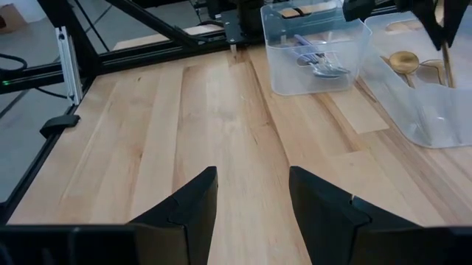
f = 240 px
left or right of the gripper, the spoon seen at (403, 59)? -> right
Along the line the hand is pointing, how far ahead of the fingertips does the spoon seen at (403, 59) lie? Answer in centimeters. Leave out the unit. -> 29.2
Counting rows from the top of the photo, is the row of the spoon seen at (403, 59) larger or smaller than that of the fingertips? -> smaller
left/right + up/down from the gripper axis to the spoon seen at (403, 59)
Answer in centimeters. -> right: 25.5, up: 3.4
